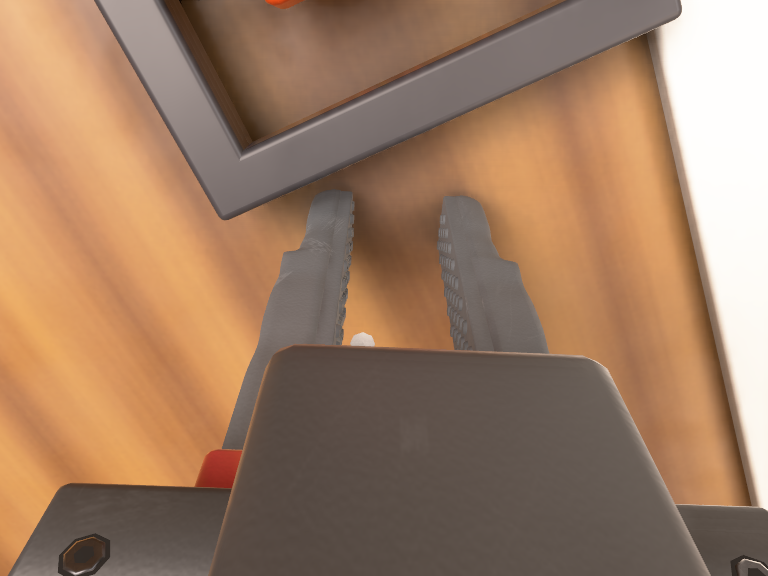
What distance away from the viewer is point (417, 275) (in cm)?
17.6

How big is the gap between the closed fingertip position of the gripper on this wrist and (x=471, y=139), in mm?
31

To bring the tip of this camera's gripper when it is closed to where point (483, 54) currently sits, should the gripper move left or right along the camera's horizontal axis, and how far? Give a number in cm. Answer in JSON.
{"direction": "right", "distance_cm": 1.9}

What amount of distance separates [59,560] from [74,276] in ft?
0.449

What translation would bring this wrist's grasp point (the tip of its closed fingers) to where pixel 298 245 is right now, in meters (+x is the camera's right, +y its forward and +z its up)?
(-0.030, 0.004, -0.008)

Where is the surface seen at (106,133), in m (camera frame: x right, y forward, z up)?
(-0.077, 0.156, 0.043)

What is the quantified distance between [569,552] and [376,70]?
140 mm

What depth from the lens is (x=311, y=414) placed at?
0.043 meters

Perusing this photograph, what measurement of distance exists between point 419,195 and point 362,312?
4.2 cm

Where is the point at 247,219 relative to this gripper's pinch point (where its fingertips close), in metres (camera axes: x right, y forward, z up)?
(-0.044, 0.000, 0.000)

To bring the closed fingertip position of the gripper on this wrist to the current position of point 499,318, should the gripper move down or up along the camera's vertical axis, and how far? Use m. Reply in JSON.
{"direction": "down", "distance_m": 0.026}

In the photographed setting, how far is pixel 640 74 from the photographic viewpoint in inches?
6.11

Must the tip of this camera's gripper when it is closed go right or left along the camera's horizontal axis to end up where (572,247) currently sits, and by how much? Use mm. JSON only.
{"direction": "right", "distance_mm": 55}

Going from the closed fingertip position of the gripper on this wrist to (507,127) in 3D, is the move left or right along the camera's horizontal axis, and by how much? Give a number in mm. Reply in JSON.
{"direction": "right", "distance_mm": 31}

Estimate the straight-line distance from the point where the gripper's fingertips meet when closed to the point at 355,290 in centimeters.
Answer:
2.7

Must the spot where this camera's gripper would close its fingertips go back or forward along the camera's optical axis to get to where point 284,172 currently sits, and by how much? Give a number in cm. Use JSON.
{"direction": "back", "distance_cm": 2.9}

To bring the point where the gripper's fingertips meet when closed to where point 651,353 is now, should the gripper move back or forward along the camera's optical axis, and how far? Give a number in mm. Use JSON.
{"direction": "forward", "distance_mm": 23}

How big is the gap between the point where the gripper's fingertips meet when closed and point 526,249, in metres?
0.042

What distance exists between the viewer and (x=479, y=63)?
0.427ft

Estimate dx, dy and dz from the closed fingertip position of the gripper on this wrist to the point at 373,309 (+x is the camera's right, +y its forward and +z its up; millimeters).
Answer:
(-7, 13, -27)
